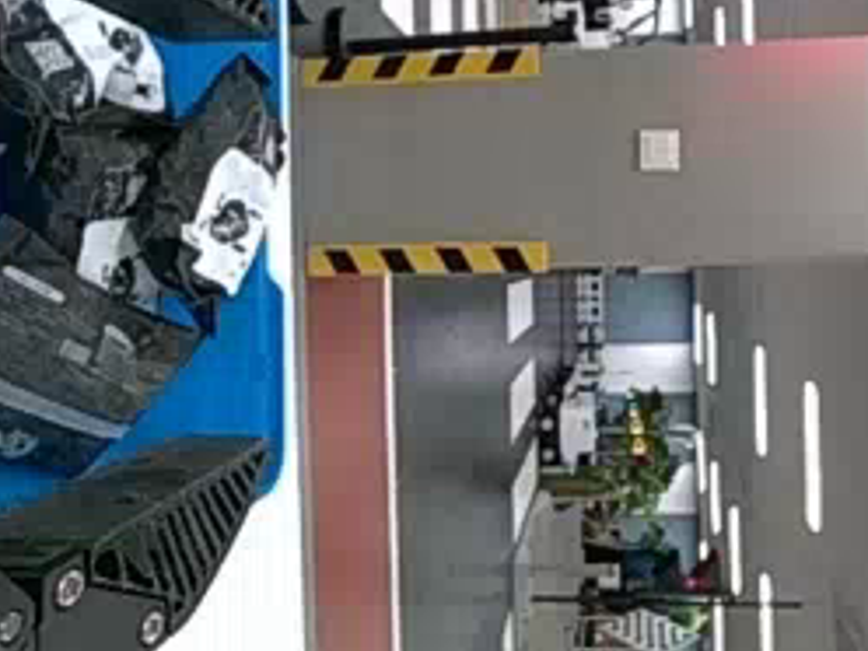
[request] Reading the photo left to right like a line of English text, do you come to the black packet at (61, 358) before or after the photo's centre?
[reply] Before.
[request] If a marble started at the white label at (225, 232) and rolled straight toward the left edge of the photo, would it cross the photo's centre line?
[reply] No.
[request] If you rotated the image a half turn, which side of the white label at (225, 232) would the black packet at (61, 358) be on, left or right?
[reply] Right.
